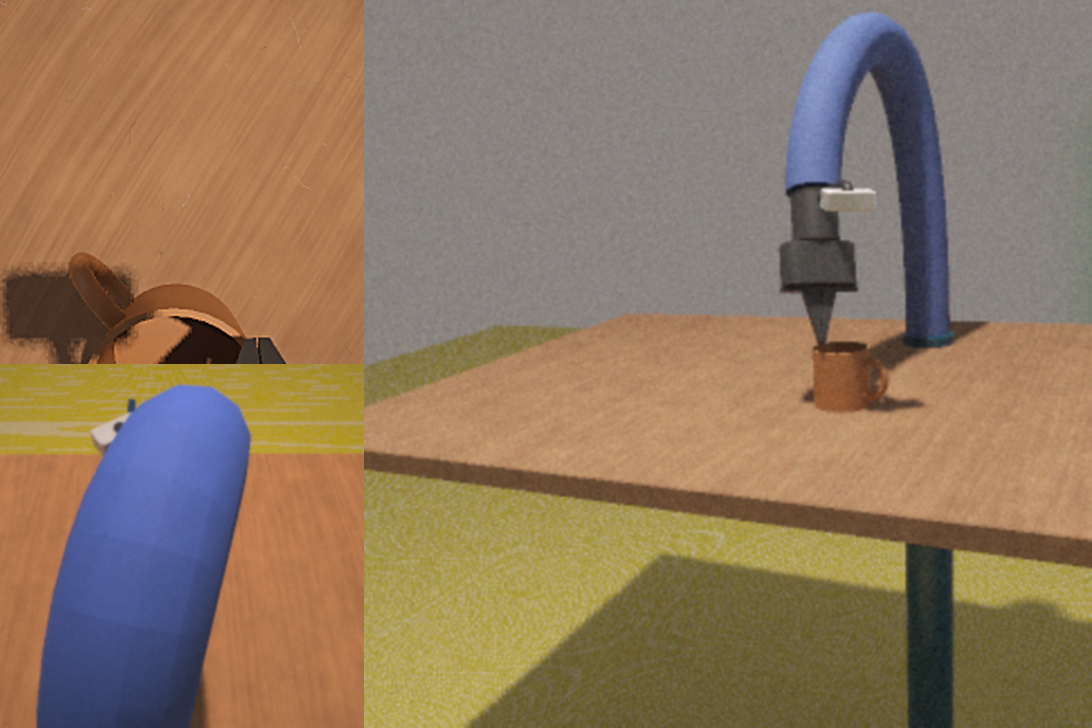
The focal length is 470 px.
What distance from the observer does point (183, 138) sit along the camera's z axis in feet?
0.89

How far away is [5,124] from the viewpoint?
27.3cm

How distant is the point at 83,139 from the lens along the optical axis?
0.27 m

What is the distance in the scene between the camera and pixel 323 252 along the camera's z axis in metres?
0.27

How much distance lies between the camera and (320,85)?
0.28m

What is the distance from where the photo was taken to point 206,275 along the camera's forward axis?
0.27 m

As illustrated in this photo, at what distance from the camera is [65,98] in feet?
0.90

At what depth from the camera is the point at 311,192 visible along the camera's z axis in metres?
0.27

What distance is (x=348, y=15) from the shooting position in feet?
0.92
